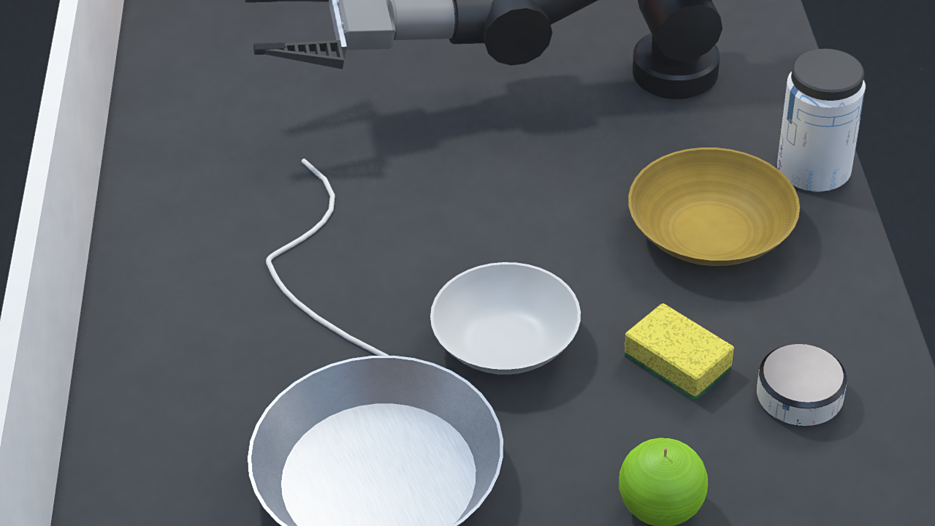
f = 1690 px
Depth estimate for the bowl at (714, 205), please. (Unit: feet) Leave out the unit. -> 6.2
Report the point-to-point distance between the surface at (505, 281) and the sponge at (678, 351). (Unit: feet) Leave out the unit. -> 0.7
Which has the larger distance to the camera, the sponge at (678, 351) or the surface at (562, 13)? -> surface at (562, 13)
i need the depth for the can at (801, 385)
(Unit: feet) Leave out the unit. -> 5.4
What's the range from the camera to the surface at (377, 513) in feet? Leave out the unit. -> 5.2
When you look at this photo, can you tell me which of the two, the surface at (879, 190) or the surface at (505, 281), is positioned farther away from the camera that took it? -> surface at (879, 190)
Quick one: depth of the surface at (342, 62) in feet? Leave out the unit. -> 6.1
